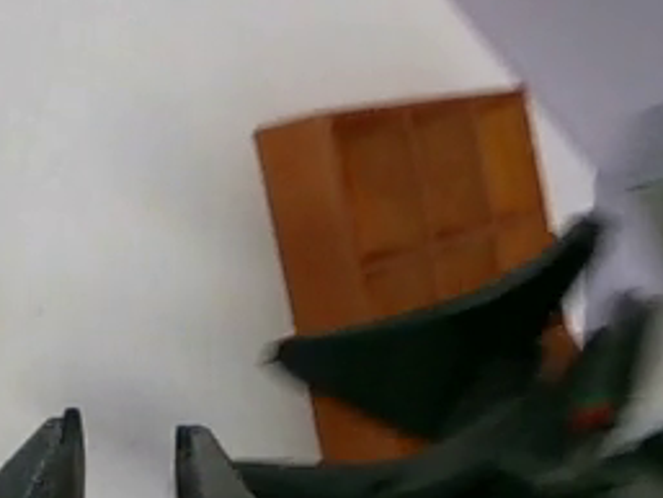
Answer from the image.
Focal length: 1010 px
In this image, is the spot at pixel (390, 14) over 0.97 m away from the camera? (Y/N)
N.
How much farther than the spot at pixel (210, 463) is the spot at pixel (81, 138) from the camera?
0.353 m.
What depth does the camera see the spot at pixel (604, 140) at?
0.923 m.
Compute the depth of the spot at pixel (659, 483) in camera coordinates.
0.263 m.
How much distance separates the camera from the spot at pixel (442, 236)?
0.689 m.
